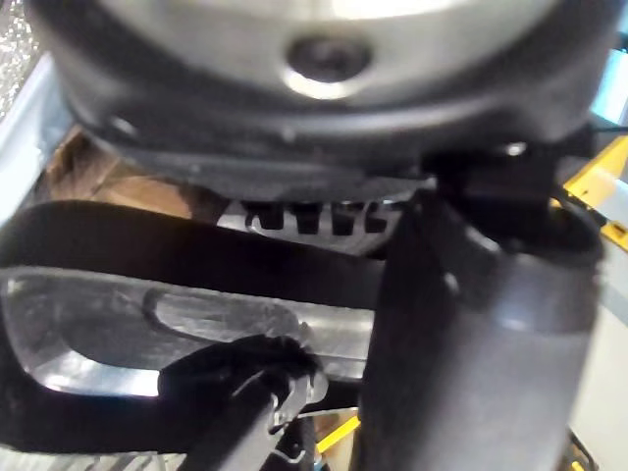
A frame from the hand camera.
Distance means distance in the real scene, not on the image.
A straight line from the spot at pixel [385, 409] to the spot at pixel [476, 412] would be 19 mm long.
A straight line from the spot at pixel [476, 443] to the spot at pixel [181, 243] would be 94 mm long.
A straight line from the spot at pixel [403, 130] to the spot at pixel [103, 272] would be 92 mm long.
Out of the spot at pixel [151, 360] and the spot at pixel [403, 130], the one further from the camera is the spot at pixel [151, 360].
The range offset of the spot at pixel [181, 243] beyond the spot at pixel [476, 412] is 49 mm.
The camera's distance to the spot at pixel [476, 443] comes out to 48 mm.
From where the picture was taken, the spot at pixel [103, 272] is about 87 mm away.
